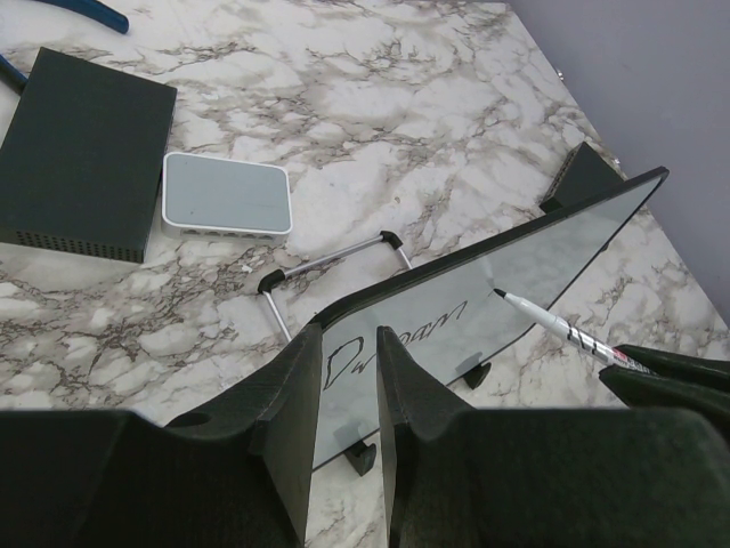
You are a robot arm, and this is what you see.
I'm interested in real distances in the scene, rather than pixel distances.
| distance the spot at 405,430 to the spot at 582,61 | 0.863 m |
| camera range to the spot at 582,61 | 0.747 m |
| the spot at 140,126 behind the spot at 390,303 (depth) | 0.175 m |
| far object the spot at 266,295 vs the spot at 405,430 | the spot at 266,295 |
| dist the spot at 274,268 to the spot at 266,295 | 0.029 m |
